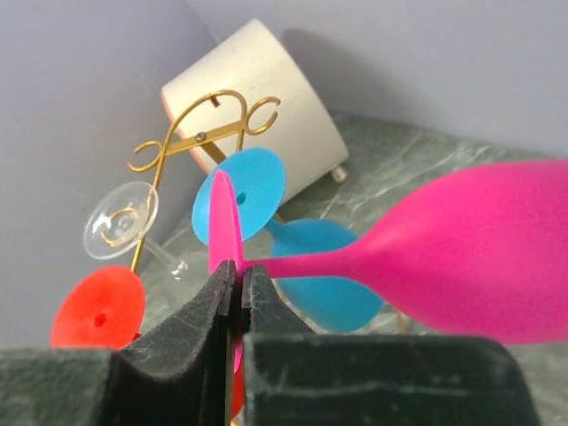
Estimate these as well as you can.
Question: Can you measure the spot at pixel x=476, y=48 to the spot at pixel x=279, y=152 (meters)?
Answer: 0.25 meters

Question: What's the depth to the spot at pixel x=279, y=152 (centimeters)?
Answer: 58 centimeters

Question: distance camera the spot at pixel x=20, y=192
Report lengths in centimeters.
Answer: 68 centimeters

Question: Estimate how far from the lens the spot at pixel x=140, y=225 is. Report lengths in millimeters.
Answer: 323 millimeters

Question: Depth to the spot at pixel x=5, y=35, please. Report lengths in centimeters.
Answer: 60 centimeters

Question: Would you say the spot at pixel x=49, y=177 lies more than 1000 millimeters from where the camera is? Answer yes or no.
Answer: no

